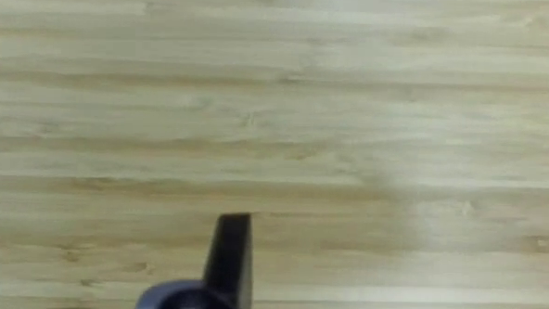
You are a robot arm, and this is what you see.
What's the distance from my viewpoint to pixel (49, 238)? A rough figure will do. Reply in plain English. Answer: The depth of pixel (49, 238) is 12 inches.
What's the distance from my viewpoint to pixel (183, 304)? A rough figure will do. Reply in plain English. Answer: The depth of pixel (183, 304) is 5 inches.
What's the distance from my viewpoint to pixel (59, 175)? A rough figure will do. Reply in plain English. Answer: The depth of pixel (59, 175) is 12 inches.
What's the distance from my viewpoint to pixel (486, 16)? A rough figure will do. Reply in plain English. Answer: The depth of pixel (486, 16) is 12 inches.
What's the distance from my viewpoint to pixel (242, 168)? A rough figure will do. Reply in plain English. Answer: The depth of pixel (242, 168) is 12 inches.
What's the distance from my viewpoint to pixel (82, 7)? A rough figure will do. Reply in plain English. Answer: The depth of pixel (82, 7) is 12 inches.
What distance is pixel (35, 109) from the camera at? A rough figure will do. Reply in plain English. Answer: The distance between the lens and pixel (35, 109) is 12 inches.
